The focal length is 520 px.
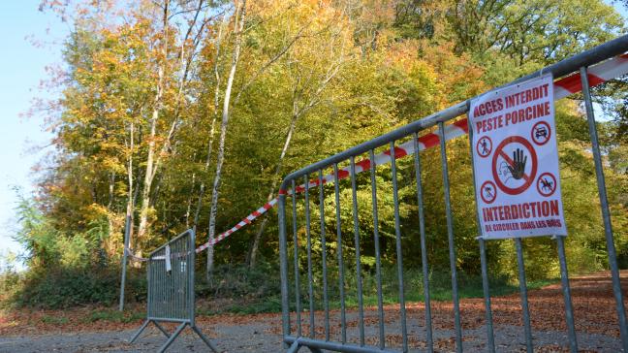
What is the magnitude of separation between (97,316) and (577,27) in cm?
2812

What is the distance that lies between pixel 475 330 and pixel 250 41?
17846 millimetres

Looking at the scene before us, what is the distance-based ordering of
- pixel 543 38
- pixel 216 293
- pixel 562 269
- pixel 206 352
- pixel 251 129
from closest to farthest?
pixel 562 269
pixel 206 352
pixel 216 293
pixel 251 129
pixel 543 38

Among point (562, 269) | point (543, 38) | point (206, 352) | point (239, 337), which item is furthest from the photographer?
point (543, 38)

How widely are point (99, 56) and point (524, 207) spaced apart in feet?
55.5

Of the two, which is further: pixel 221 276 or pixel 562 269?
pixel 221 276

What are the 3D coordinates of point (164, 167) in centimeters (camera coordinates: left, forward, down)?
(552, 1933, -34)

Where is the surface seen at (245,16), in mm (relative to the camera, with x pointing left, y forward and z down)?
(2253, 17281, -5289)

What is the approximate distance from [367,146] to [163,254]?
445 centimetres

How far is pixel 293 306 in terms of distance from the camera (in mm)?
14000

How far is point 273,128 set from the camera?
19.3m

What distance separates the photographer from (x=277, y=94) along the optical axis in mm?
19734

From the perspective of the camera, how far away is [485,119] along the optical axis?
103 inches

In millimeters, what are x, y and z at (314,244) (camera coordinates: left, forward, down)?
(-16, 17078, 2226)

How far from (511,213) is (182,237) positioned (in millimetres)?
4615

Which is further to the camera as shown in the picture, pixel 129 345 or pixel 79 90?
pixel 79 90

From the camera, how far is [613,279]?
6.91ft

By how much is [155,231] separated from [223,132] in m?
7.20

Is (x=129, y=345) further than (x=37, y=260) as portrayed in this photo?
No

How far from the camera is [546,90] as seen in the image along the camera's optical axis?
2326 mm

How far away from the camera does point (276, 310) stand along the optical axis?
1418 centimetres

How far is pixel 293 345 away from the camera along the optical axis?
165 inches

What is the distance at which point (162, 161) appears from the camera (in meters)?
18.7
